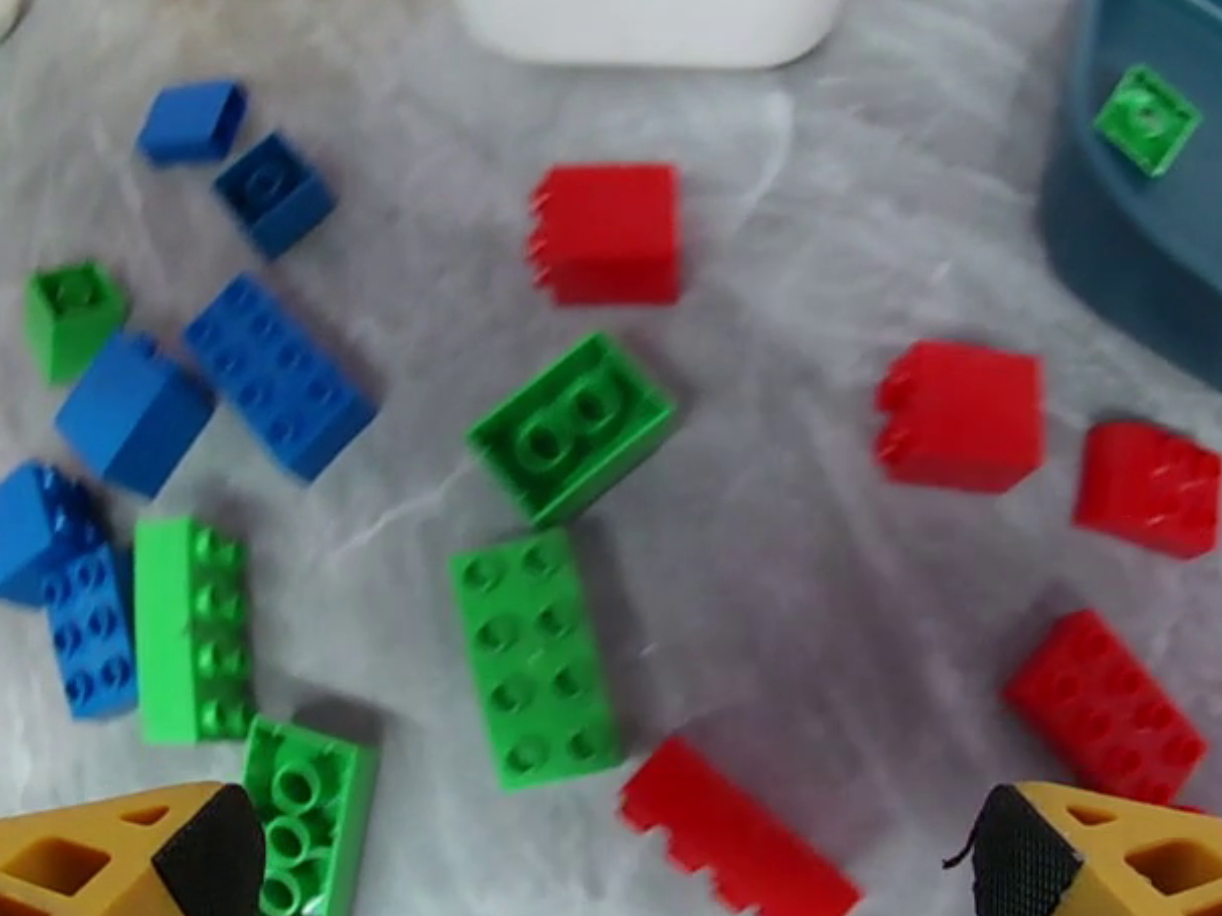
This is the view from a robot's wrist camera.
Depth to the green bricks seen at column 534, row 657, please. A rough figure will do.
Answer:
I'd say 21 centimeters.
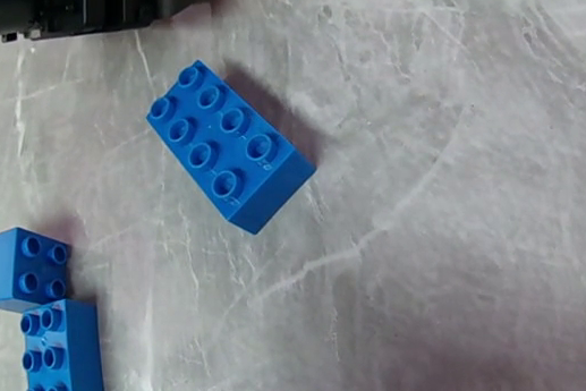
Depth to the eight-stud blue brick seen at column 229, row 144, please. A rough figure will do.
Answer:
I'd say 16 centimeters.
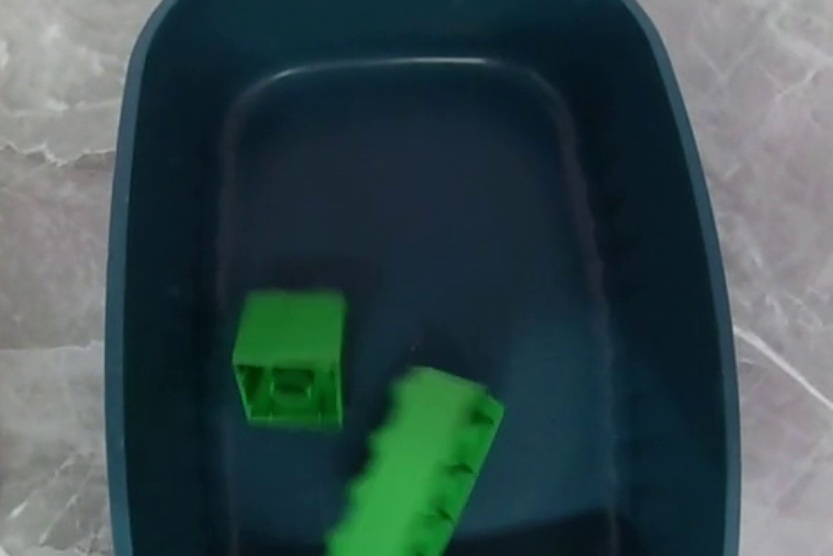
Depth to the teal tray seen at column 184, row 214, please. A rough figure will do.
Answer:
I'd say 19 centimeters.
